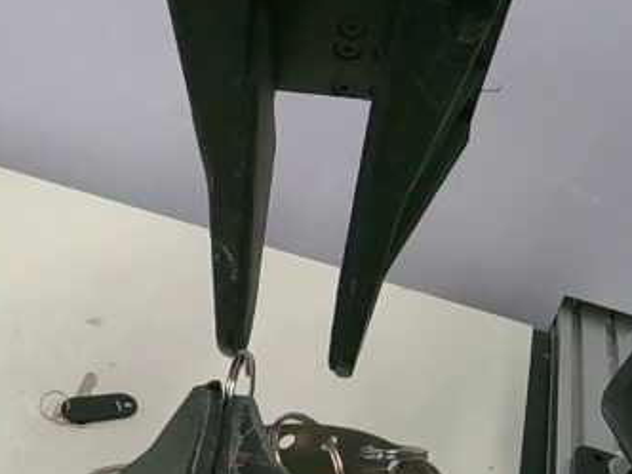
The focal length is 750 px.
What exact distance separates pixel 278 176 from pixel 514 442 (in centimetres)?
32.9

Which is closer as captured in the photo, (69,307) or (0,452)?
(0,452)

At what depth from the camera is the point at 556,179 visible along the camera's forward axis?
64.8 cm

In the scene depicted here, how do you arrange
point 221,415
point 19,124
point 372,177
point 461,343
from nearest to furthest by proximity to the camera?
point 221,415 → point 372,177 → point 461,343 → point 19,124

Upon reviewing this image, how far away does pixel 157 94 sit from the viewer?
2.339 feet

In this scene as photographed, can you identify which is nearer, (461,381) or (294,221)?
(461,381)

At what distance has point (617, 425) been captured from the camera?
384 mm

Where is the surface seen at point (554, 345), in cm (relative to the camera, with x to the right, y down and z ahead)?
(20.3, 9.3, 65.0)

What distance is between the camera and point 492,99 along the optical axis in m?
0.64

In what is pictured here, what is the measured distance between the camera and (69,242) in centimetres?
63.4

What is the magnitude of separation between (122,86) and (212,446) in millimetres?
659

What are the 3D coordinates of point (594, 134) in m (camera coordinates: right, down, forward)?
(0.220, -0.080, 0.625)

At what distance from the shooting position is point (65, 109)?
74.7 cm

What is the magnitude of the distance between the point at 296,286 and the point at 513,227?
0.649 feet

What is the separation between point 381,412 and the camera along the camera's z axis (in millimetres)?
514

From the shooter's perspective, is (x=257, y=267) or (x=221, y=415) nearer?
(x=221, y=415)

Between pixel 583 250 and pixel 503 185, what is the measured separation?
0.09m

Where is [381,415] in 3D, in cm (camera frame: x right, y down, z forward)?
(4.5, 12.3, 51.0)

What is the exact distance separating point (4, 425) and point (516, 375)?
375mm

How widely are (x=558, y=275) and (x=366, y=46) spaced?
1.771 feet

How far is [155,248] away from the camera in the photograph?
0.65 metres

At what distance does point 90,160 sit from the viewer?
2.501 feet

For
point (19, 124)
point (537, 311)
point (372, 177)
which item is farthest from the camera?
point (19, 124)
